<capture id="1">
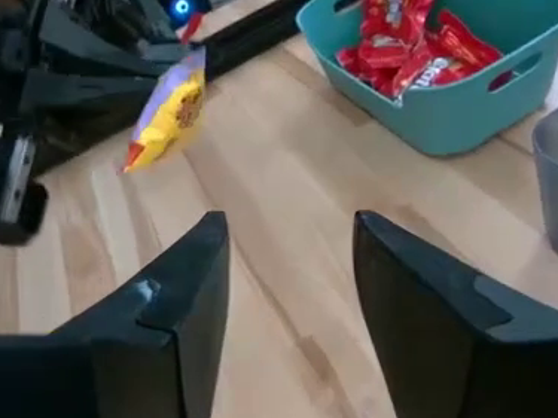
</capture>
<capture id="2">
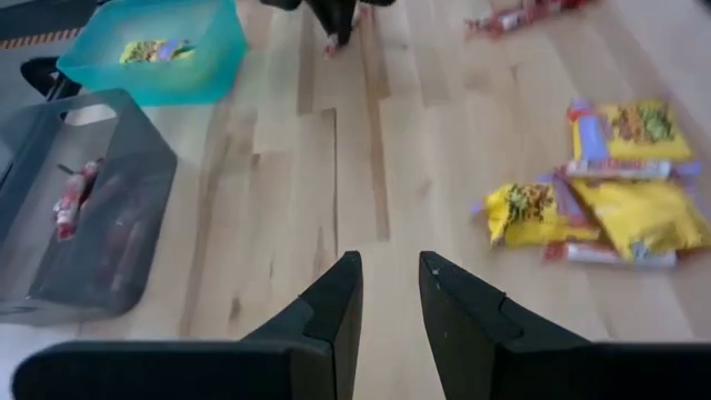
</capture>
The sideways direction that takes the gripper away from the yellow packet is left.
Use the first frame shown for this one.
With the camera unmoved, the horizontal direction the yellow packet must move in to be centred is right.
